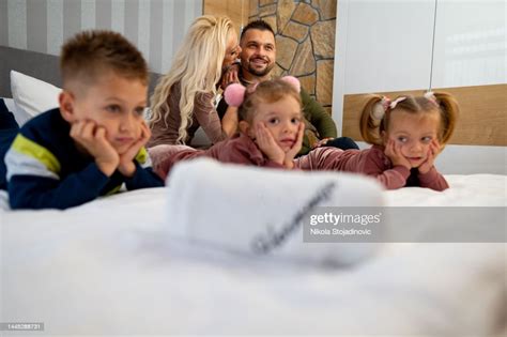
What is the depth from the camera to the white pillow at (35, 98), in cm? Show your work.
Edge pixels: (20, 72), (20, 126)
True size across the view ≈ 21.5 cm
Size in pixels = 126 − 72 = 54 px
Focal length ≈ 370 px
Depth = focal length × true size ÷ size in pixels = 370 × 21.5 ÷ 54 = 147.3 cm
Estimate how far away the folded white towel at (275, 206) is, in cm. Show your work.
Edge pixels: (166, 199), (382, 222)
True size across the view ≈ 25.8 cm
Size in pixels = √((382 − 166)² + (222 − 199)²) = 217 px
Depth = focal length × true size ÷ size in pixels = 370 × 25.8 ÷ 217 = 44.0 cm
